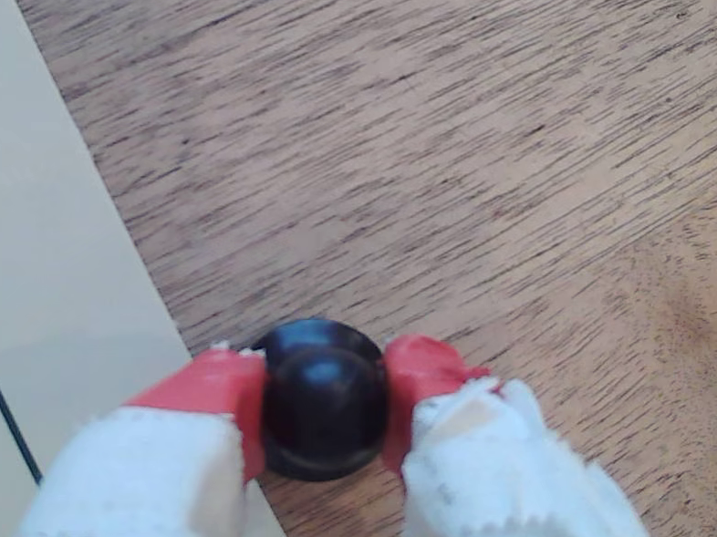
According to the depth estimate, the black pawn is 11 cm from the camera.
